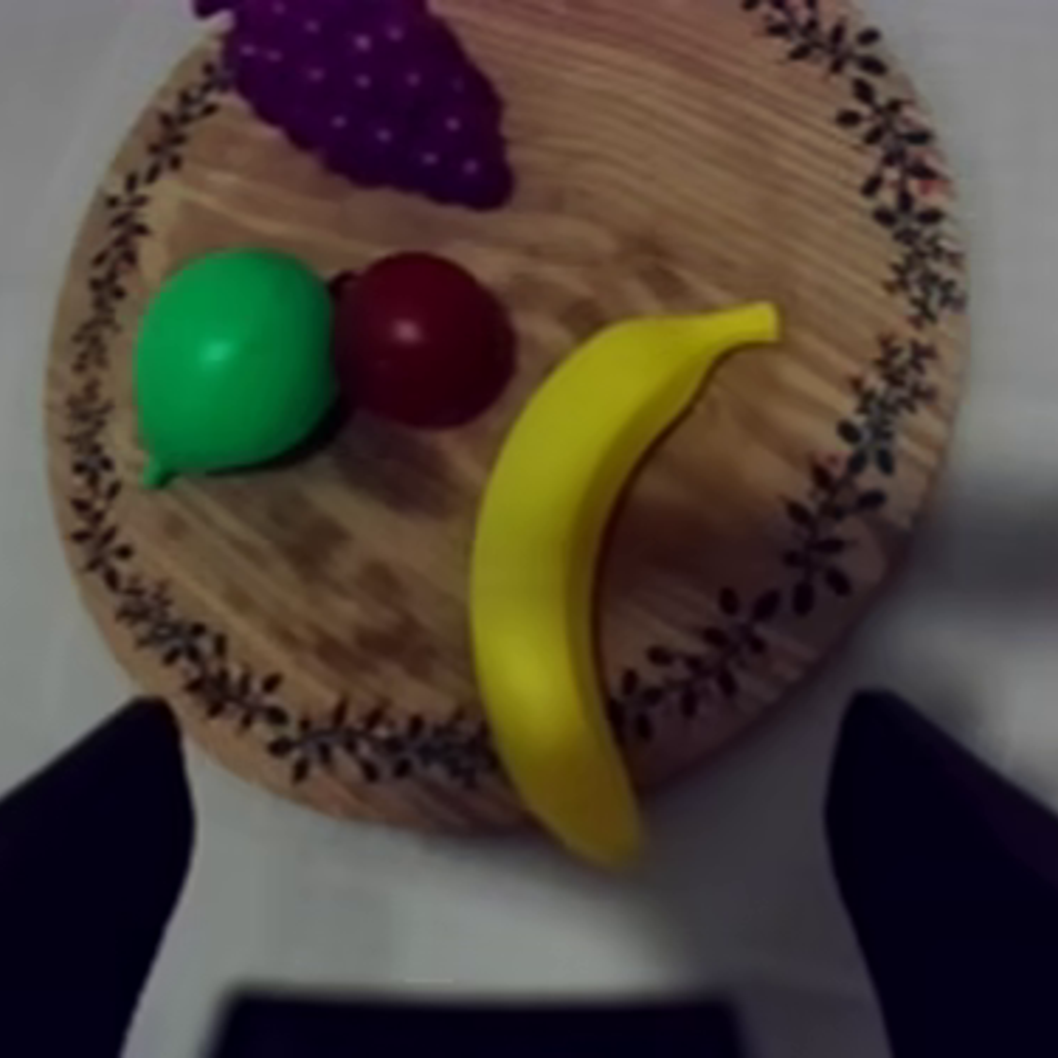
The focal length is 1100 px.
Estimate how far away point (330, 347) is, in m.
0.290
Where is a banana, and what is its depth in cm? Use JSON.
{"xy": [575, 578], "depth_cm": 26.8}
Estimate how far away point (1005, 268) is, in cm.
27.9
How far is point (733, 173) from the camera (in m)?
0.300
